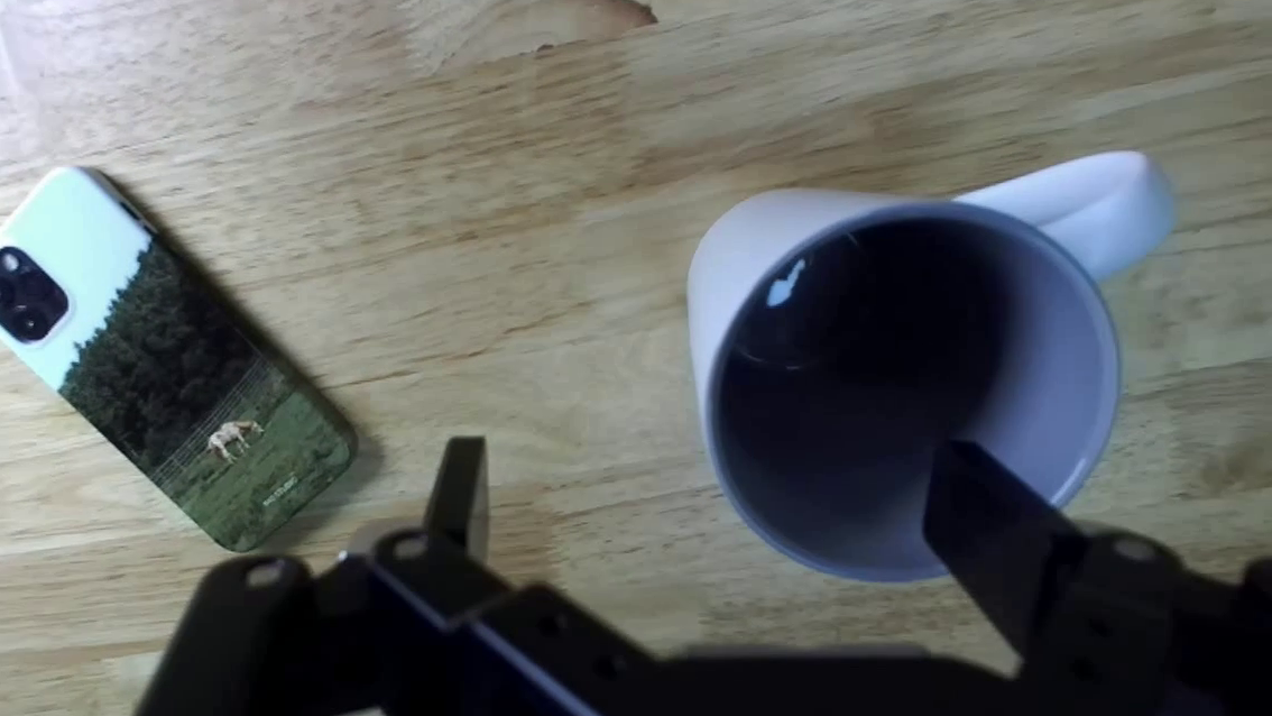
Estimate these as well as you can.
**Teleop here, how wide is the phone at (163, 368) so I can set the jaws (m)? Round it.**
around 0.08 meters

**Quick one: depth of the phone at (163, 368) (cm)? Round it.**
around 31 centimeters

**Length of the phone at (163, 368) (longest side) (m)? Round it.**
around 0.15 meters

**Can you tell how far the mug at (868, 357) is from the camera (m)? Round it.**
around 0.28 meters

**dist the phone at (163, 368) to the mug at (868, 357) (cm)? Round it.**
around 26 centimeters

